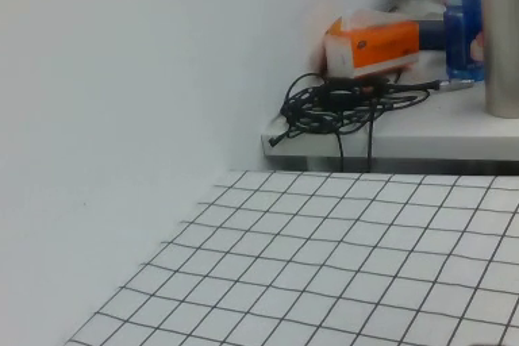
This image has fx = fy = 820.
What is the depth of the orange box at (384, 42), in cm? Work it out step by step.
Actual span ≈ 12.9 cm
Edges: (327, 51), (417, 37)
Span in pixels = sqrt((417 - 327)^2 + (51 - 37)^2) = 91 px
Depth = focal length * actual span / span in pixels = 820 * 12.9 / 91 = 116.2 cm
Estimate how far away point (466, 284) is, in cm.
79.5
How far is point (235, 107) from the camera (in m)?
1.070
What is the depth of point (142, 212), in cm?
91.2
